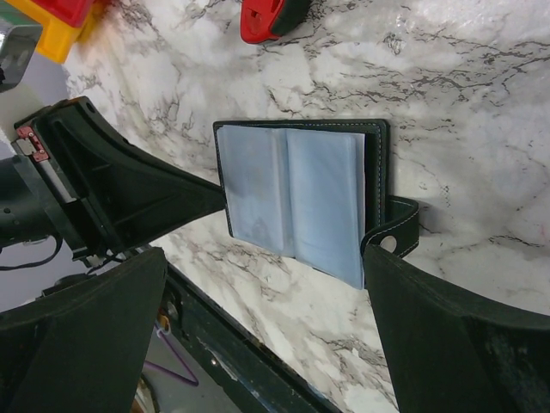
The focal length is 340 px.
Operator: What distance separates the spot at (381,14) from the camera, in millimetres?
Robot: 159
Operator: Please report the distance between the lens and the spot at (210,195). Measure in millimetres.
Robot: 253
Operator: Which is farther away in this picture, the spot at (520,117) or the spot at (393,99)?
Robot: spot at (393,99)
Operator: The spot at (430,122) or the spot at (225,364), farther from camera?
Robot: spot at (225,364)
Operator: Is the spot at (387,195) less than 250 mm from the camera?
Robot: Yes
